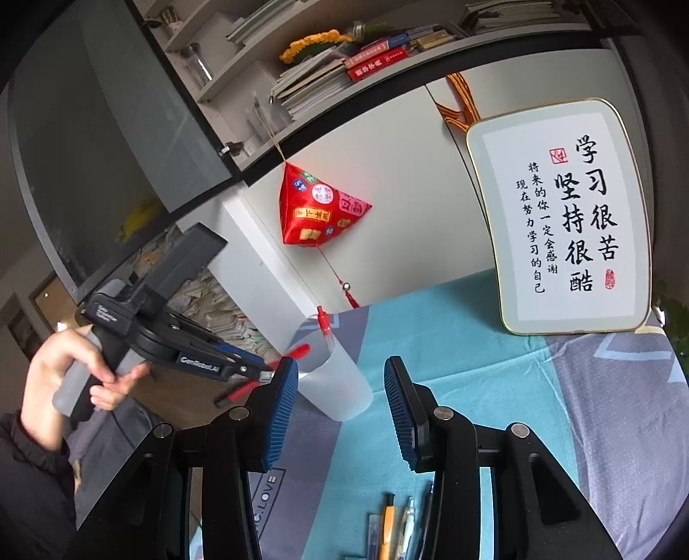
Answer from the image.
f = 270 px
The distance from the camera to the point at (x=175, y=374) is 223.1 centimetres.
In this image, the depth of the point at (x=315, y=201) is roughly 49.4 centimetres.
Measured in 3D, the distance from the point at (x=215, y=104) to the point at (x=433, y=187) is 65.6 centimetres.
